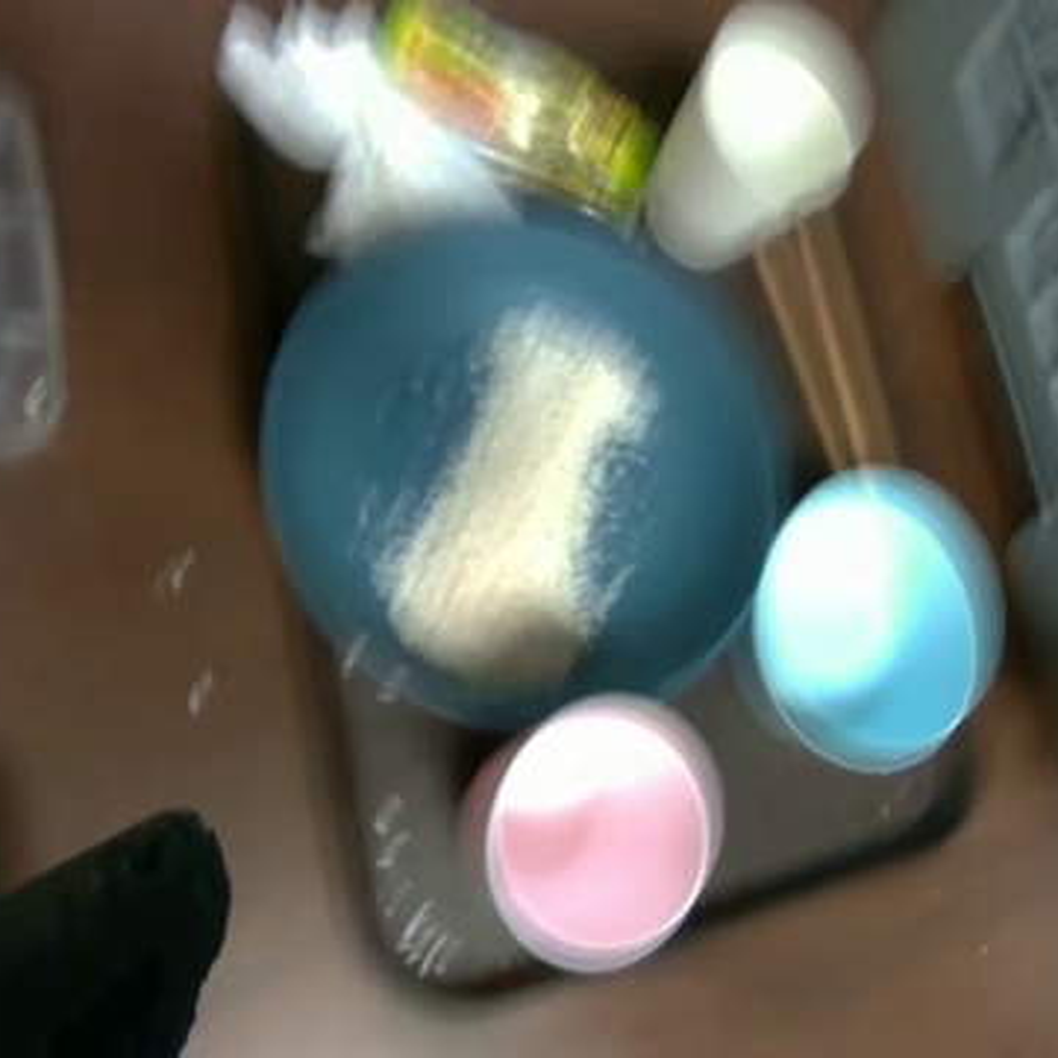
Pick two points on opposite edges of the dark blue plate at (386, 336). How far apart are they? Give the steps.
True size ≈ 20.3 cm
Edges: (273, 519), (778, 418)
Size in pixels = √((778 − 273)² + (519 − 418)²) = 515 px
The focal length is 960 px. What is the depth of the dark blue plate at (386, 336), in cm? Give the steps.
Distance = focal length × true size ÷ size in pixels = 960 × 20.3 ÷ 515 = 37.8 cm
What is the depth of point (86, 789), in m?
0.32
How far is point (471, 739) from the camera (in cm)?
37.6
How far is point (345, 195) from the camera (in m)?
0.38
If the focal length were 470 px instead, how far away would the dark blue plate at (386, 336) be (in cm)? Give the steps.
Distance = focal length × true size ÷ size in pixels = 470 × 20.3 ÷ 515 = 18.5 cm
